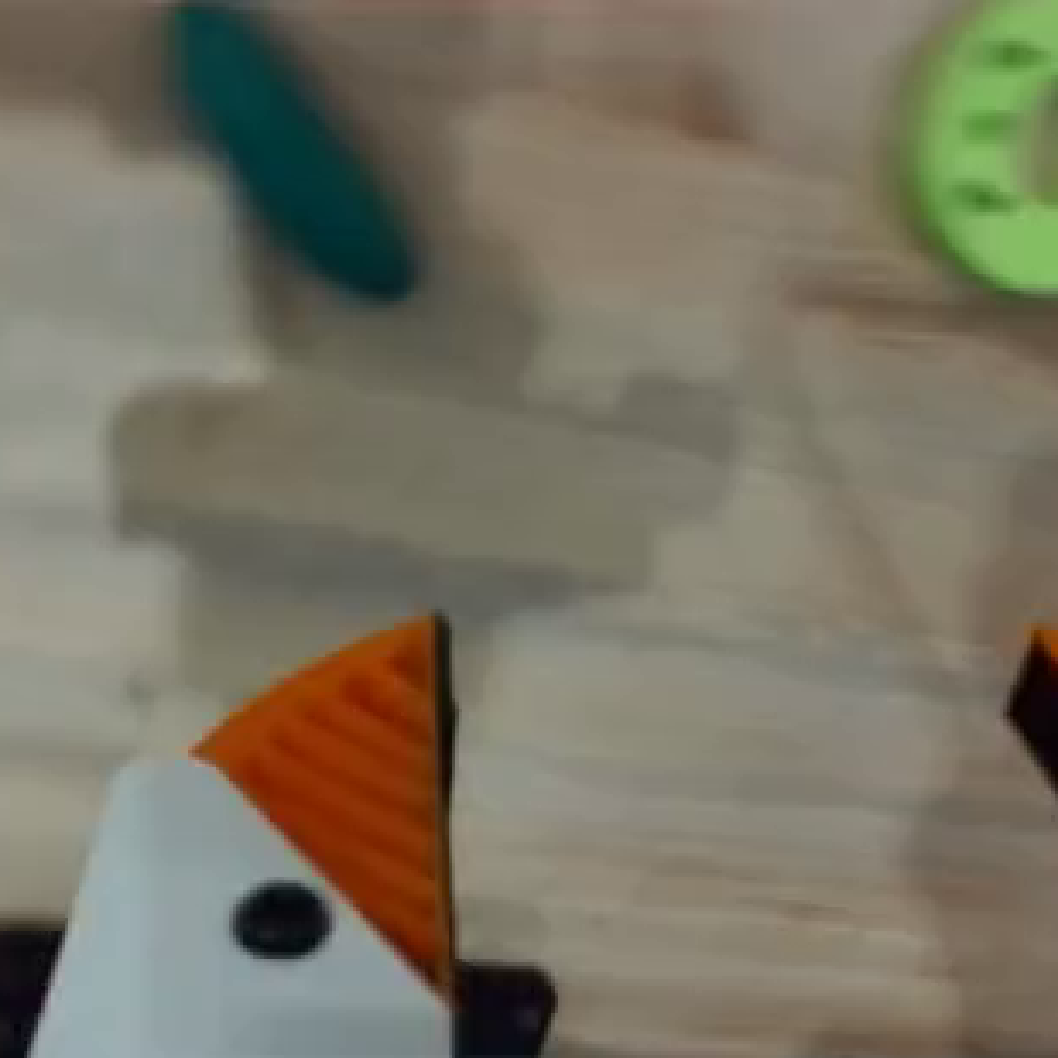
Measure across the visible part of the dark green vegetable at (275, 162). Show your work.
Physical span ≈ 3.1 cm
Edge pixels: (240, 188), (331, 122)
Span in pixels = sqrt((331 - 240)^2 + (188 - 122)^2) = 112 px
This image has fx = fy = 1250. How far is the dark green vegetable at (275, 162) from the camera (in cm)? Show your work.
Distance = focal length * physical span / span in pixels = 1250 * 3.1 / 112 = 34.6 cm
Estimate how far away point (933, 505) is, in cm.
42.4
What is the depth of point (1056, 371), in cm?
41.7
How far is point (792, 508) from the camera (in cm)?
41.3
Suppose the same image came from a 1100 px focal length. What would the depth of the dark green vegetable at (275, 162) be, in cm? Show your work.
Distance = focal length * physical span / span in pixels = 1100 * 3.1 / 112 = 30.4 cm
